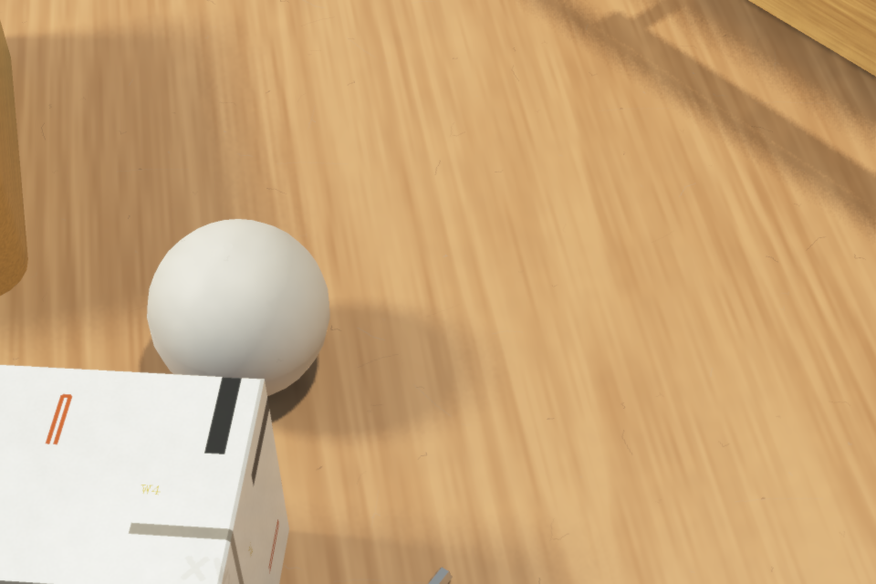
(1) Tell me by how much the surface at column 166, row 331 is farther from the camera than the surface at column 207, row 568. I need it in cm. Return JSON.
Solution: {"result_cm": 9.0}
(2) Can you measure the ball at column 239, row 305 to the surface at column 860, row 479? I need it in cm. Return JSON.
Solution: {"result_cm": 18.3}
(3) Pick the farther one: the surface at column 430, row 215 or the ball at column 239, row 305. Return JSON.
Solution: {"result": "surface at column 430, row 215"}
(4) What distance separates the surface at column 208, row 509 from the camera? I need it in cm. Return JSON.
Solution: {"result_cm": 36.9}
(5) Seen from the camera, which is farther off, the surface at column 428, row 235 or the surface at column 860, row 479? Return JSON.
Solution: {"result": "surface at column 428, row 235"}
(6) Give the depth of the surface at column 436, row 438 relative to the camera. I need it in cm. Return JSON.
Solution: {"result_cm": 46.6}
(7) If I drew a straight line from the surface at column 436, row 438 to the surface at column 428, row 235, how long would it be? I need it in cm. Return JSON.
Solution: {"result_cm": 8.3}
